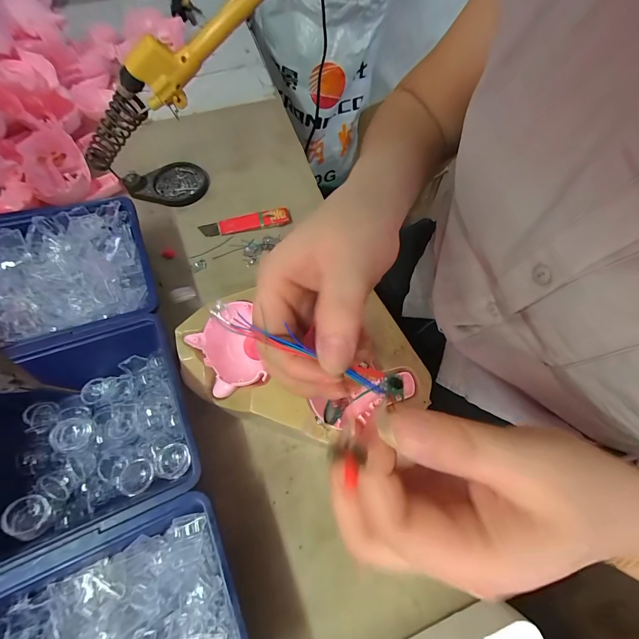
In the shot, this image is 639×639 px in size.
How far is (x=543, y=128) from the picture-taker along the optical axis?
0.18 metres

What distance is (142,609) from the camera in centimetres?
19.7

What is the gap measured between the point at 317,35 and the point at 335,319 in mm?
721

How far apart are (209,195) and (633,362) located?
42.4 centimetres

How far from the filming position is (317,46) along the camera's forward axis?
1.990 ft

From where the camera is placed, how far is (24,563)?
179 mm

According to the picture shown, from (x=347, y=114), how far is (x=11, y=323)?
31.26 inches

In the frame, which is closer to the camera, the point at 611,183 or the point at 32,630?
the point at 611,183

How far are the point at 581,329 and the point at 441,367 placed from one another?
0.16m

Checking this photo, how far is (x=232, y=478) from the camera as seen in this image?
0.26 metres

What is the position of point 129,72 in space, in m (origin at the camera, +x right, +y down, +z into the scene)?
(-0.173, -0.225, 0.276)

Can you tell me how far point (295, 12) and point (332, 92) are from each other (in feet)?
0.47

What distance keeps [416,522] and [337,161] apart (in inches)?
35.16

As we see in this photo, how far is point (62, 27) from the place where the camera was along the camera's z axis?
0.46 metres

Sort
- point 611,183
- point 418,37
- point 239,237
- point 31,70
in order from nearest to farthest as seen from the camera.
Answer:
1. point 611,183
2. point 239,237
3. point 31,70
4. point 418,37

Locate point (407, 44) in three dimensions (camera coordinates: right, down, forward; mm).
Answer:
(225, -704, 775)

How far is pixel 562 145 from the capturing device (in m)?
0.17

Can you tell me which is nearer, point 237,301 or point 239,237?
point 237,301

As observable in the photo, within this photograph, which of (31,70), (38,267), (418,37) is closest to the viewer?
(38,267)

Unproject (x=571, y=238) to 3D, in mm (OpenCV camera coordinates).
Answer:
(133, -43, 160)

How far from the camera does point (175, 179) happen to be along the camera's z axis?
39.4cm

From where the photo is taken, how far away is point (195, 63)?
0.939ft
